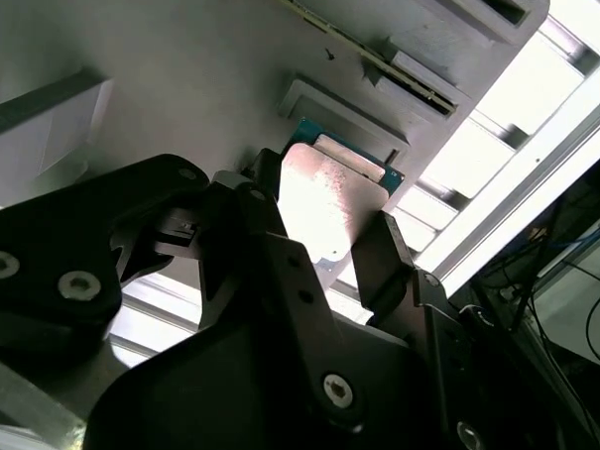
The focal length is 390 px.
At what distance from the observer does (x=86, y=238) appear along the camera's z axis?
0.076 m

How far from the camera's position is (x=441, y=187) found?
0.654 ft

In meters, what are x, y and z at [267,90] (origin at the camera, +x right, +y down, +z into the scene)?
(-0.014, -0.057, 0.167)

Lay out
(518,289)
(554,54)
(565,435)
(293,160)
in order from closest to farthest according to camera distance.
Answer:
(565,435)
(293,160)
(554,54)
(518,289)

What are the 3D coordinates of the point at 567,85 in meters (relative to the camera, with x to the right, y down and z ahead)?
(0.117, -0.061, 0.171)

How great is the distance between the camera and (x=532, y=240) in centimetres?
112.0

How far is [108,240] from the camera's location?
7.8cm

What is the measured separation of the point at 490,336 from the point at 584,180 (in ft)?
4.021

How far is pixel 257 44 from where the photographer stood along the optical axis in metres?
0.157

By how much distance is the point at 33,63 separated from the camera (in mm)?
163

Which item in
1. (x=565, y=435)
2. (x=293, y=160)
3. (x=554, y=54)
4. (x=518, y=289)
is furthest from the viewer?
(x=518, y=289)

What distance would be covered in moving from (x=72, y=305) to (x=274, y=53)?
0.427 ft

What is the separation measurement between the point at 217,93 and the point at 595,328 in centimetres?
148.1

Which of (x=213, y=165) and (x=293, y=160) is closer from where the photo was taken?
(x=293, y=160)

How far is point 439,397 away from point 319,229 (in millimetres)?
91

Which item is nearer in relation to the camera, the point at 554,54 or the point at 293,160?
the point at 293,160

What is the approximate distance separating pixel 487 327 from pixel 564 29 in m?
0.132

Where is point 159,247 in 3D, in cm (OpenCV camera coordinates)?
(-3.8, 0.6, 10.5)

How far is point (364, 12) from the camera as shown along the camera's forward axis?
151 mm

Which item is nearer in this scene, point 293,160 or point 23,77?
point 293,160

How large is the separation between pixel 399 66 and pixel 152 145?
114 millimetres

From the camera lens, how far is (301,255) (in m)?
0.094

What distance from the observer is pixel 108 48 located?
15.9cm
